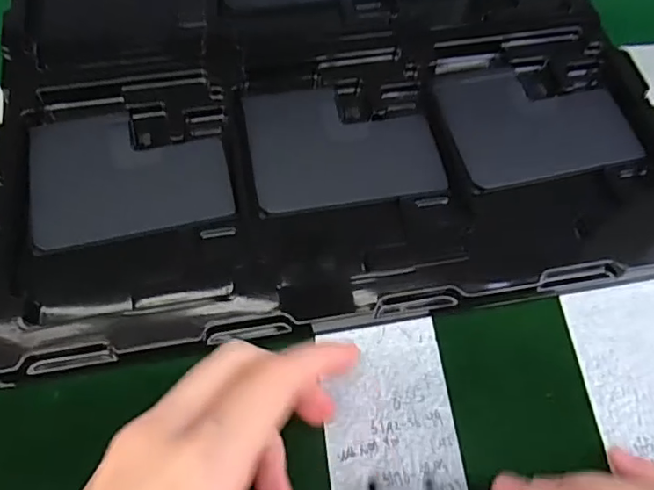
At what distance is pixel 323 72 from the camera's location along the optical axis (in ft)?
0.945

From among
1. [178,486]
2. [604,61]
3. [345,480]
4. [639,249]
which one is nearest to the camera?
[178,486]

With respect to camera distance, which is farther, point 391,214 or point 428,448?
point 391,214

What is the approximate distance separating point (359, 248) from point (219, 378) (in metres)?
0.098

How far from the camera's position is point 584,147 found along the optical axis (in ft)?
0.914

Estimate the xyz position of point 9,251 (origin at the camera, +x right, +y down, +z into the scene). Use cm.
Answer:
(-13.8, 0.3, 23.4)

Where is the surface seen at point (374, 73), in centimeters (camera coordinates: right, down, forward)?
(2.5, -9.0, 28.9)

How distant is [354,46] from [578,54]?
4.73 inches

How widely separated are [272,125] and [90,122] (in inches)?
3.71

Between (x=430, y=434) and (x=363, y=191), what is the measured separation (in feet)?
0.356

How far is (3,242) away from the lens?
0.768 feet

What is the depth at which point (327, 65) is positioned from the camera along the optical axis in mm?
290

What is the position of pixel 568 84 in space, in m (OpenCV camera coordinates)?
(0.126, -0.084, 0.296)

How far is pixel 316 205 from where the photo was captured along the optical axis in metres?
0.261

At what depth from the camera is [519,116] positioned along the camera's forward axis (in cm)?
28.7

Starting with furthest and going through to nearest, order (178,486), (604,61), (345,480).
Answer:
(604,61) > (345,480) > (178,486)

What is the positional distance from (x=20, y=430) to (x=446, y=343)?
176 millimetres

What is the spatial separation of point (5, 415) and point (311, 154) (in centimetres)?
17.2

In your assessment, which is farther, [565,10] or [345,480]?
[565,10]

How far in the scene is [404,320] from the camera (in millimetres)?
249

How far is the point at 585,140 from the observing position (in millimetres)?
280

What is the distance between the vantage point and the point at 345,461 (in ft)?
0.735
